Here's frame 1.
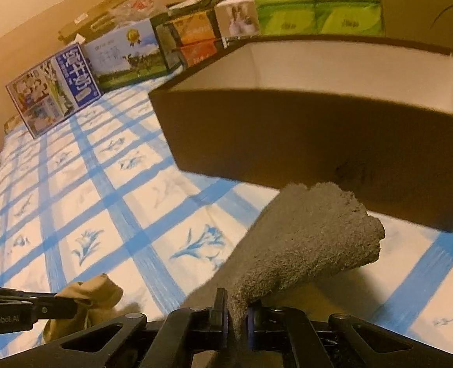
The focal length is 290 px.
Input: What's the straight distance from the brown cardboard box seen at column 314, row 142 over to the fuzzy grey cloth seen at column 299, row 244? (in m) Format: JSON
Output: {"value_m": 0.154}
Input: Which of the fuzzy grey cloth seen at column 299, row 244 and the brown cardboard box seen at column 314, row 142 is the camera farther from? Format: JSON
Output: {"value": "brown cardboard box"}
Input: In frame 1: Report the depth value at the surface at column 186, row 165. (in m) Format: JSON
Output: {"value_m": 0.384}
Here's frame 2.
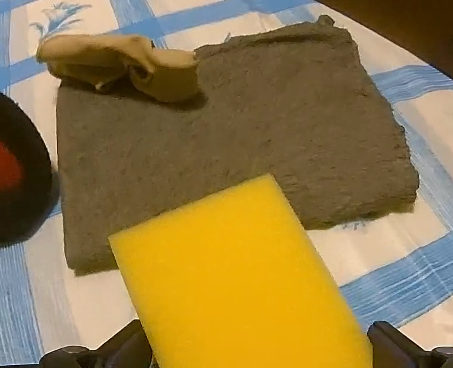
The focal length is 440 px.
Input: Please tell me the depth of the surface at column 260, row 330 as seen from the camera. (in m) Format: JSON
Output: {"value_m": 0.128}
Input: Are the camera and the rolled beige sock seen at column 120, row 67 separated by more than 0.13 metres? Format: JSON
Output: {"value": true}
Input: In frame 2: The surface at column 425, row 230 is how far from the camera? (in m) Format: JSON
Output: {"value_m": 0.203}
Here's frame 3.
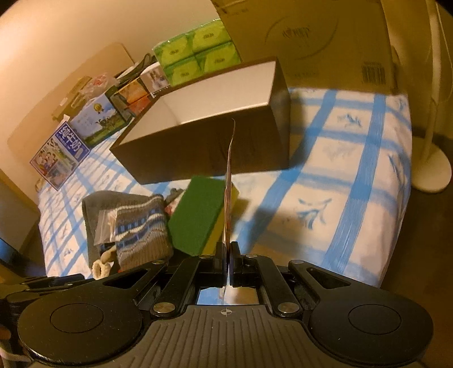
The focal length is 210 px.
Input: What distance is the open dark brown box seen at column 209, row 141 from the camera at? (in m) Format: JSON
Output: {"value_m": 0.320}
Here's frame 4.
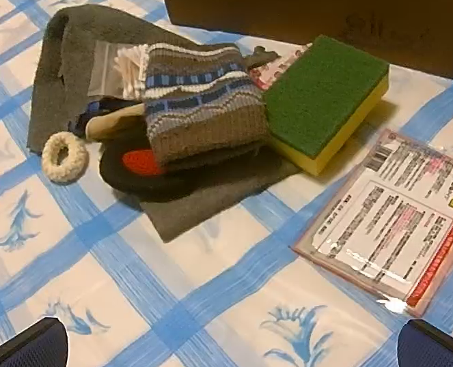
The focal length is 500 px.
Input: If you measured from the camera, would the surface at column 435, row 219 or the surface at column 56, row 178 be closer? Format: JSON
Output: {"value": "surface at column 435, row 219"}
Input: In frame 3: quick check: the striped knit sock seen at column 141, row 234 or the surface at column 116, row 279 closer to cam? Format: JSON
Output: {"value": "surface at column 116, row 279"}
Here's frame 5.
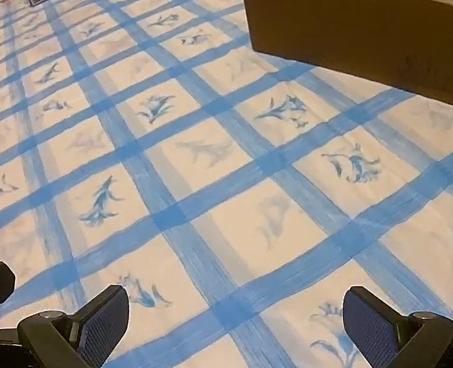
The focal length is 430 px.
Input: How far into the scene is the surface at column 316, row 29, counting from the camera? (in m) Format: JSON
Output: {"value_m": 0.482}
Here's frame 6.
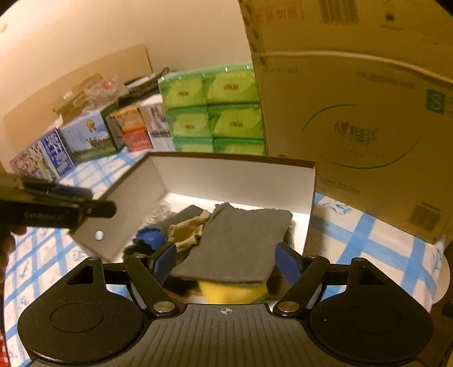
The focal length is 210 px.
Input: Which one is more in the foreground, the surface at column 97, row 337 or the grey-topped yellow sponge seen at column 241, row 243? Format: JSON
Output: {"value": "surface at column 97, row 337"}
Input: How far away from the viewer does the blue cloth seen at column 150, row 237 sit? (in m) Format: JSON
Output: {"value_m": 0.313}
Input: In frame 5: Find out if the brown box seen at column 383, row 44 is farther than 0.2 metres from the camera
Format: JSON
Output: {"value": true}
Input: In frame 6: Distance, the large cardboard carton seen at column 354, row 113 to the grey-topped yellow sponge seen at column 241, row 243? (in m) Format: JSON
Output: {"value_m": 0.256}
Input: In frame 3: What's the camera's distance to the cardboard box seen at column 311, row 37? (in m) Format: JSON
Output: {"value_m": 0.340}
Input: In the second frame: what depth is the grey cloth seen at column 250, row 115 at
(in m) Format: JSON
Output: {"value_m": 0.238}
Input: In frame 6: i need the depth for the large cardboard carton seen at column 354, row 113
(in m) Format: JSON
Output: {"value_m": 0.252}
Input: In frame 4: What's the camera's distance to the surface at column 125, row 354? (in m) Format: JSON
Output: {"value_m": 0.332}
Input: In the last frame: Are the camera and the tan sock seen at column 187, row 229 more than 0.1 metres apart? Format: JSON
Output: {"value": true}
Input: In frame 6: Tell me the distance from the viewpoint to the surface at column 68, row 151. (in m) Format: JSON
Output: {"value_m": 0.767}
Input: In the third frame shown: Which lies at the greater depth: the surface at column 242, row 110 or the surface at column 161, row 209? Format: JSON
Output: {"value": "surface at column 161, row 209"}
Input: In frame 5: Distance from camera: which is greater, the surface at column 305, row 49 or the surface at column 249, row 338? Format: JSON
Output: {"value": "surface at column 305, row 49"}
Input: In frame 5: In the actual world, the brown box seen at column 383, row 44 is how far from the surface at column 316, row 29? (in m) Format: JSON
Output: {"value_m": 0.085}
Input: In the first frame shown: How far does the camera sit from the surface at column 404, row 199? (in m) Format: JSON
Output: {"value_m": 0.228}
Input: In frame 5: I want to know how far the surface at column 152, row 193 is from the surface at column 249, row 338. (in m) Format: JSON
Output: {"value_m": 0.182}
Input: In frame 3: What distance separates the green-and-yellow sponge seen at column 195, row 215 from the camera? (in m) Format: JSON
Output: {"value_m": 0.281}
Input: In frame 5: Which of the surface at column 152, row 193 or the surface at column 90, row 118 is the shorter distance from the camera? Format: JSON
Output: {"value": "surface at column 152, row 193"}
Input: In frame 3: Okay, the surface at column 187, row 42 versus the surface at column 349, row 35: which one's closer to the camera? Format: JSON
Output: {"value": "surface at column 349, row 35"}
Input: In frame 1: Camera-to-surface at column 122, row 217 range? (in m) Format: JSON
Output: {"value_m": 0.357}
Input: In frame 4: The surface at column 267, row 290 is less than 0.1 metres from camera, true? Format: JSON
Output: {"value": false}
